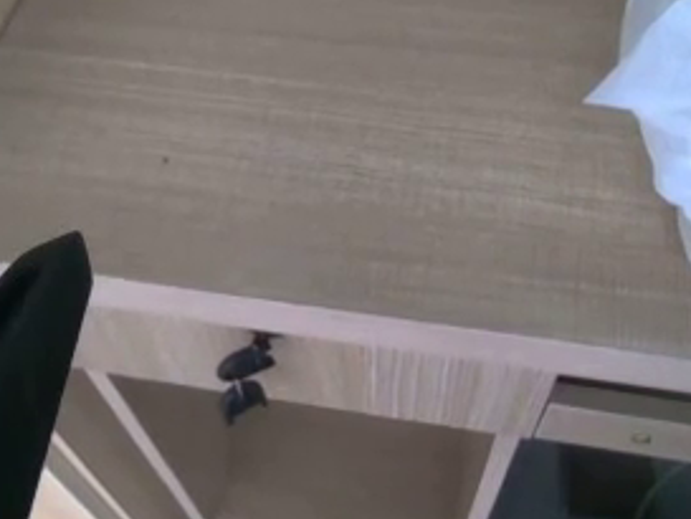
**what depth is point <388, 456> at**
Around 0.860 m.

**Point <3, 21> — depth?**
About 0.430 m from the camera.

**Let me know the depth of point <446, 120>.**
Somewhere near 0.390 m.

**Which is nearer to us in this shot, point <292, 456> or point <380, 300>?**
Point <380, 300> is in front.

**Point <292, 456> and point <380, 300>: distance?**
Best guess: 0.564 m.

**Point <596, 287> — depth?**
It's roughly 0.337 m from the lens.

